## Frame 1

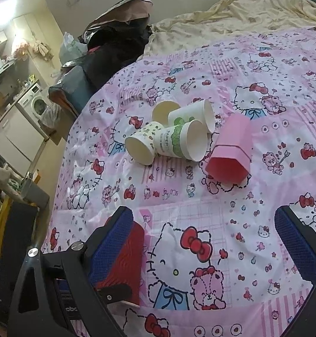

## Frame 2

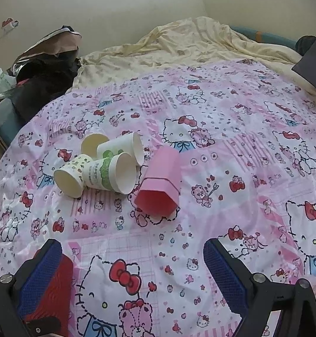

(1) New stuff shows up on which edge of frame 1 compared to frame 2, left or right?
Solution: left
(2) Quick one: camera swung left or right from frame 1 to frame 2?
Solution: right
